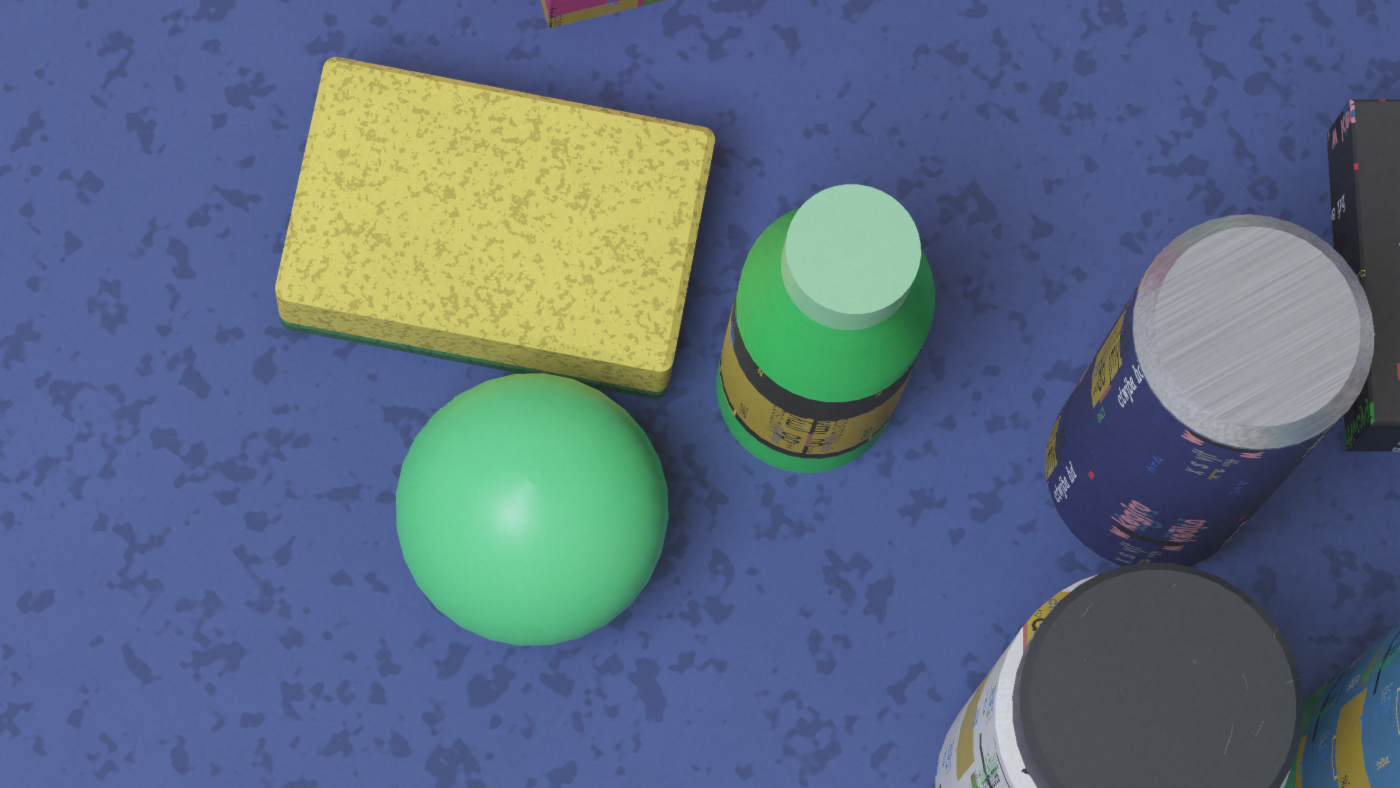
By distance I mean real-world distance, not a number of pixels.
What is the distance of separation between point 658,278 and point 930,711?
12.6 cm

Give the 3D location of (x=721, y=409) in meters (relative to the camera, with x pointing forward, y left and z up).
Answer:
(0.937, -0.005, -0.004)

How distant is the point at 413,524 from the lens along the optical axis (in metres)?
0.878

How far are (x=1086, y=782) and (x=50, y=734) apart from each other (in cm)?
26.7

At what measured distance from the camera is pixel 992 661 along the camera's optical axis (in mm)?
926

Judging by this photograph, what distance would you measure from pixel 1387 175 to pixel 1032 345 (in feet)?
0.321

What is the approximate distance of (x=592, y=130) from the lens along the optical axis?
92.5 cm

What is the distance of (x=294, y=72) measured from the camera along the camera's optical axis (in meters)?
0.954

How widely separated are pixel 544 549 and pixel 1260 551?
0.191m

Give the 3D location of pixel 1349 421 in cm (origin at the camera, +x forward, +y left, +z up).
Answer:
(94.1, -16.3, -0.7)

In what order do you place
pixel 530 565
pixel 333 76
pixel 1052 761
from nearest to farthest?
1. pixel 1052 761
2. pixel 530 565
3. pixel 333 76

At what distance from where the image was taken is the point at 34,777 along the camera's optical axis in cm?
90.4

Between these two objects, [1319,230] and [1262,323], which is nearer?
[1262,323]

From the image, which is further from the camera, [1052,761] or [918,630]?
[918,630]

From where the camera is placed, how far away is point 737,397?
90.8 cm

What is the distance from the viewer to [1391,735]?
0.793m

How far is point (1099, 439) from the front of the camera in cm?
86.8
